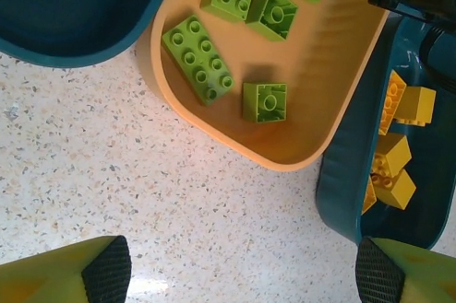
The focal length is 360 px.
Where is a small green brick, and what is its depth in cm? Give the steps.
Location: (187, 41)
Edges: (177, 26), (222, 94)
Apparent span = √((222 - 177)² + (94 - 26)²) = 82 px
Actual span ≈ 6.2 cm
Distance from the camera = focal length × actual span / apparent span = 360 × 6.2 / 82 = 27.2 cm
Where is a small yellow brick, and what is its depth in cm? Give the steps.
Location: (417, 103)
Edges: (411, 125), (418, 87)
Apparent span = √((418 - 411)² + (125 - 87)²) = 39 px
Actual span ≈ 4.3 cm
Distance from the camera = focal length × actual span / apparent span = 360 × 4.3 / 39 = 39.7 cm
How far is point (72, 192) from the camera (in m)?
0.243
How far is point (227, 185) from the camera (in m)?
0.313
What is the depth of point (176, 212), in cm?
28.8
